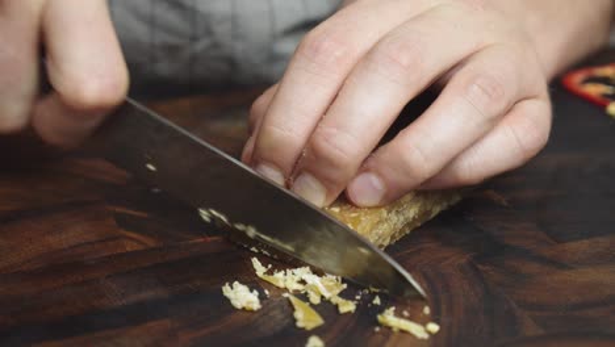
1. Work out how far the surface at (260, 288) is from the knife near (243, 199). Give it in millimeters. A rough figure will do.
34 mm
2. Tell me how far into the scene the knife sits, measured from the camera. Give it in millimeters. A rough figure will do.
400 mm
3. From where this photo was taken, how far away is the brown sugar piece (millimeters)? A rough figure will do.
413 mm
